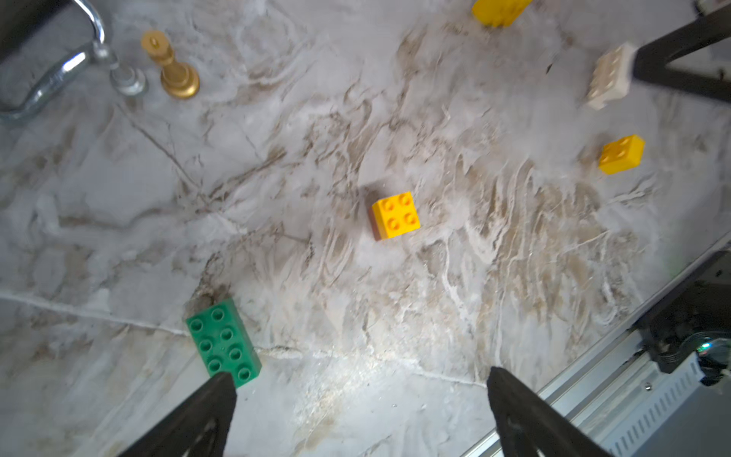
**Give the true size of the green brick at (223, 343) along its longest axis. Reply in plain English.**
That's around 2.5 in.

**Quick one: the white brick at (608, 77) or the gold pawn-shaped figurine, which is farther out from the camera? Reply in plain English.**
The white brick is further.

